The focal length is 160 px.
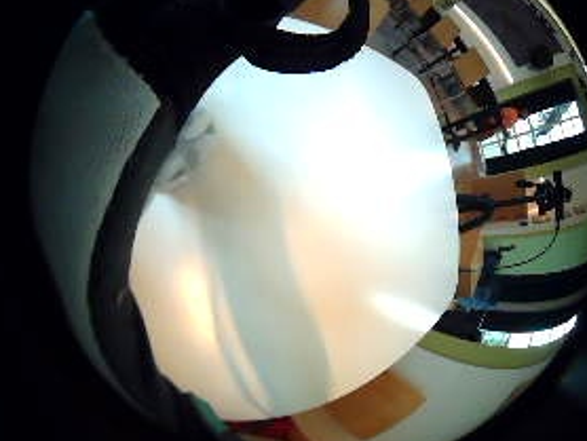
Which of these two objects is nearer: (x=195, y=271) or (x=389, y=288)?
(x=195, y=271)

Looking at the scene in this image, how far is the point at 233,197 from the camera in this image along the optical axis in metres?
0.154

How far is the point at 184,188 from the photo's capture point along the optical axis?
14.1 centimetres

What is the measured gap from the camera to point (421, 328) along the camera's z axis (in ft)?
0.845

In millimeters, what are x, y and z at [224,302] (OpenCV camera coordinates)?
(-73, 87, 152)

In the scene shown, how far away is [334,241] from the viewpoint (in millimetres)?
186

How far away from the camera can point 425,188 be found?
251 mm

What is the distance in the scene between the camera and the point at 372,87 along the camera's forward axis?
0.212m

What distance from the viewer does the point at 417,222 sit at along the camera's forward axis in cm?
23.7

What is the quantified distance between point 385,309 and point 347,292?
0.312ft

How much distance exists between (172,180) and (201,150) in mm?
43

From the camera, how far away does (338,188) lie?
188 millimetres

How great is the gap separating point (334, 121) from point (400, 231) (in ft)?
0.648

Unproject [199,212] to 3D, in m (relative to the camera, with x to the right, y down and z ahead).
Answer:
(-0.093, -0.007, 0.145)

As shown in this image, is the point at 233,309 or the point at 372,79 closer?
the point at 233,309

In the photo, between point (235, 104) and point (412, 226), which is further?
point (412, 226)

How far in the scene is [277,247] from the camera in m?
0.168

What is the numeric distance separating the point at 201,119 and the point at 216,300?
0.192 m

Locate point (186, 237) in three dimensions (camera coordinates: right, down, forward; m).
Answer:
(-0.105, 0.018, 0.142)

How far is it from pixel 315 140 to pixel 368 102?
146 millimetres
